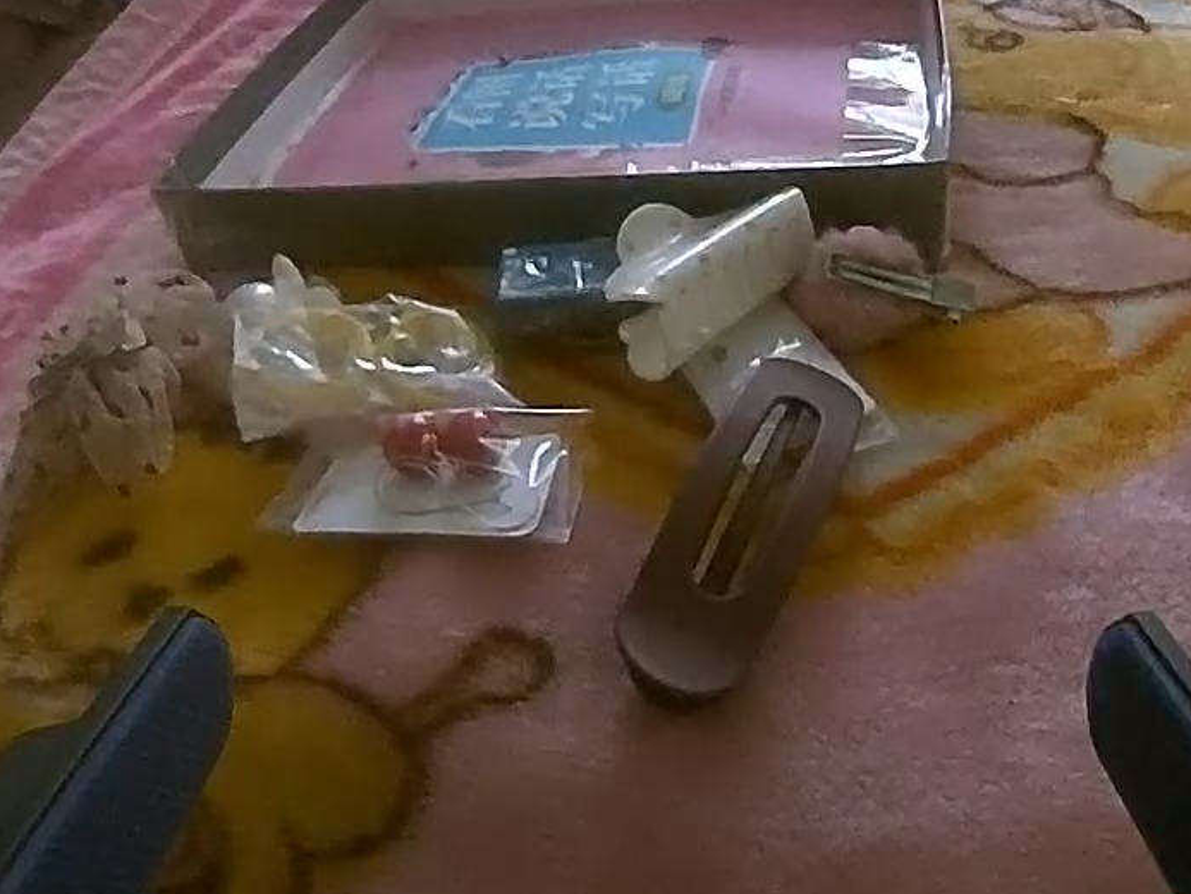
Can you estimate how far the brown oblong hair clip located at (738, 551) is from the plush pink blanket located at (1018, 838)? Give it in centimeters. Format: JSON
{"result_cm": 8.9}
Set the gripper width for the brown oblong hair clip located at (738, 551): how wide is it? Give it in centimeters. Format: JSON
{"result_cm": 3.4}
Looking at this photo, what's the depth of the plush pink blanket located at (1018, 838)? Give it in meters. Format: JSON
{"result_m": 0.192}
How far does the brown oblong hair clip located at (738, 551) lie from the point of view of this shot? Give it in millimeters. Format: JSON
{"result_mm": 232}
